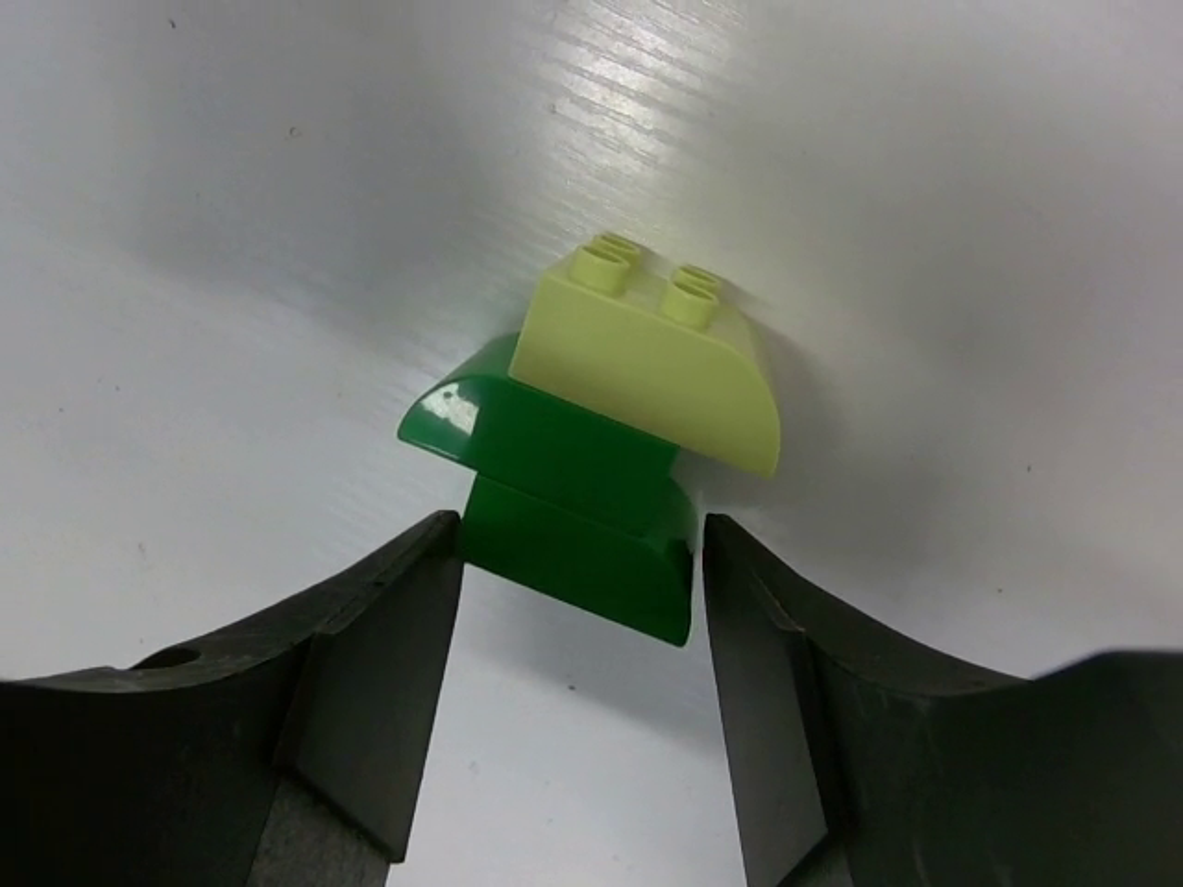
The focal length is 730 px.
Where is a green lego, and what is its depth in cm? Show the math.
Pixel: (614, 573)
Edges: (461, 549), (692, 562)
Size in the image = √((692 - 461)² + (562 - 549)²) = 231 px
Physical size ≈ 4.3 cm
Depth = focal length · physical size / size in the image = 730 · 4.3 / 231 = 13.6 cm
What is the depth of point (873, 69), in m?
0.123
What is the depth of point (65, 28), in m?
0.143
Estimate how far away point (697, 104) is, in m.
0.130
